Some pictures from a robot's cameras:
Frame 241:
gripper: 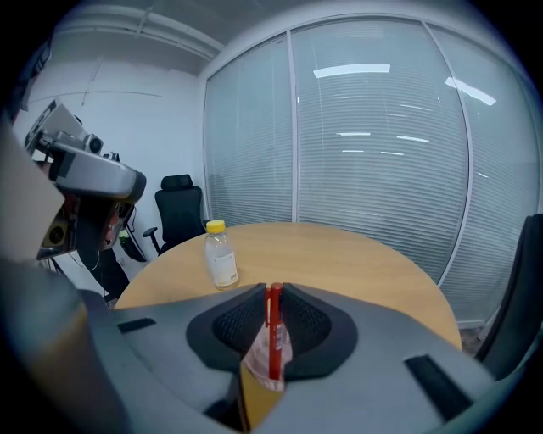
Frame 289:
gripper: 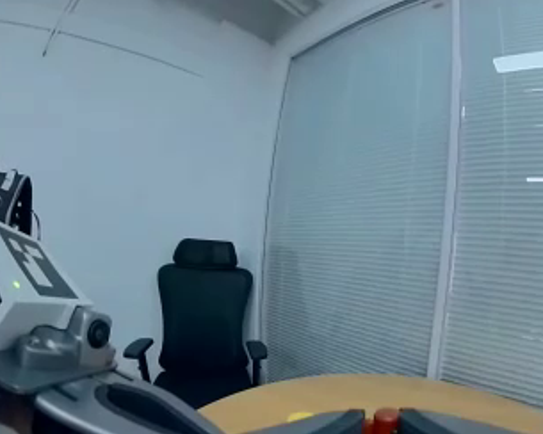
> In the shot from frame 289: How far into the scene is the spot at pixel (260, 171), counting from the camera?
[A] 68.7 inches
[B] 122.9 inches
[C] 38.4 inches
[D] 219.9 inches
[A] 68.7 inches
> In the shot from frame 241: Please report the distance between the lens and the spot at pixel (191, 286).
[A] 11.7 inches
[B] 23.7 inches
[A] 11.7 inches
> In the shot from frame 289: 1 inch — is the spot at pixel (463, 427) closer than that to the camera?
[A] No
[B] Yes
[A] No
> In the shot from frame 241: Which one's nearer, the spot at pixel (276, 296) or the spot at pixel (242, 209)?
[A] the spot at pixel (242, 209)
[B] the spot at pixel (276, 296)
[B] the spot at pixel (276, 296)
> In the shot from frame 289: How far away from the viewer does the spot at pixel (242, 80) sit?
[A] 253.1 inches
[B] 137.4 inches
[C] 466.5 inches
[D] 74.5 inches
[D] 74.5 inches
